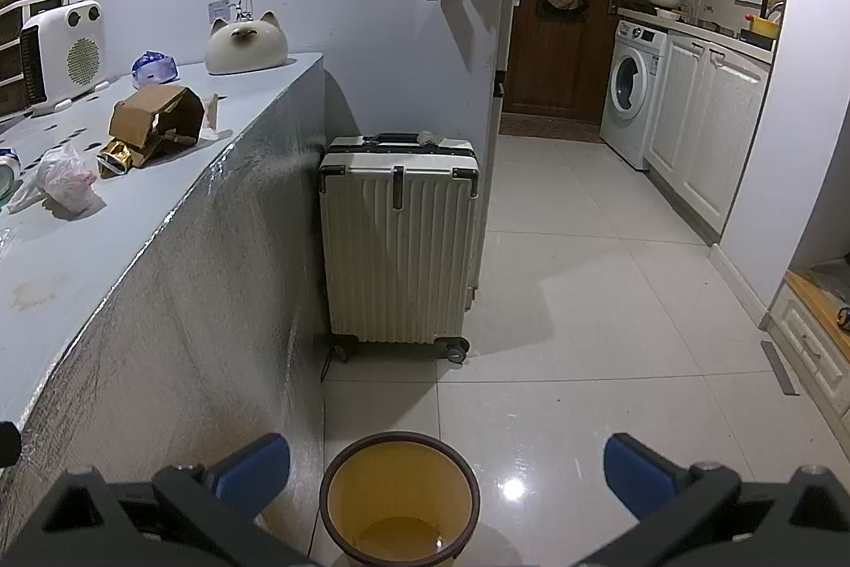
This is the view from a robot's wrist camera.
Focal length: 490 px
camera-to-ribbed silver suitcase distance: 101.5 centimeters
nearest to cam (the white plastic bag at 62,176|the washing machine): the white plastic bag
the ribbed silver suitcase longest dimension: 52.1 centimeters
the ribbed silver suitcase measured width: 34.0 centimeters
the cardboard box at 161,113–the ribbed silver suitcase at 397,203 distance: 62.0 centimeters
